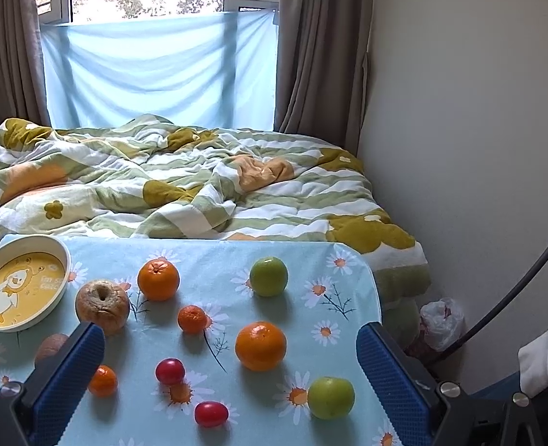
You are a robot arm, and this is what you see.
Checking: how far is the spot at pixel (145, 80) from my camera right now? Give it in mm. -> 1364 mm, roughly.
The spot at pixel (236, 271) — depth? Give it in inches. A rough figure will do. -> Looks like 18 in.
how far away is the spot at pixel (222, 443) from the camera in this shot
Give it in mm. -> About 244 mm from the camera.
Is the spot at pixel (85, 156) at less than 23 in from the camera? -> No
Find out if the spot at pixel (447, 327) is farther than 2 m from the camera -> No
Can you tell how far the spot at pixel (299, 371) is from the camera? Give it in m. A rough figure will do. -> The spot at pixel (299, 371) sits about 0.33 m away.
